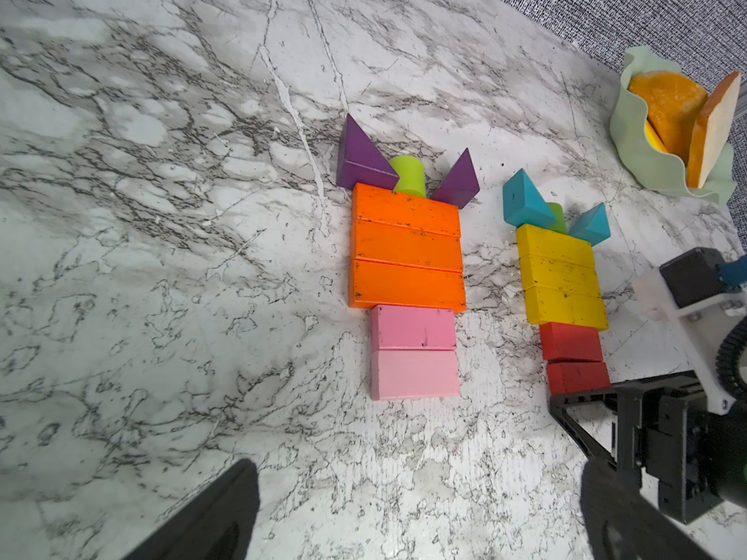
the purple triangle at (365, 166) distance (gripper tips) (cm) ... 19.3
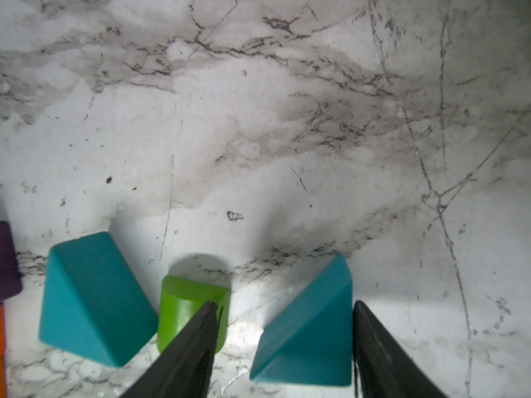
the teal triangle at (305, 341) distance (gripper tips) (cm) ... 1.0
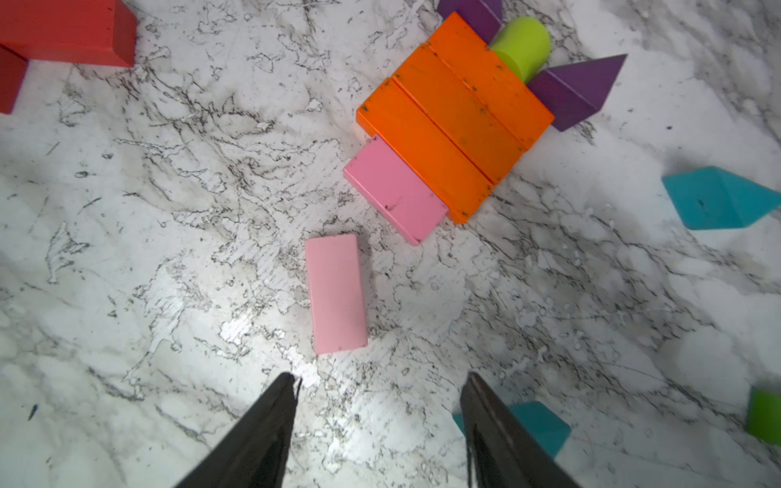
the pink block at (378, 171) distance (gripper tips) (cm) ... 10.8
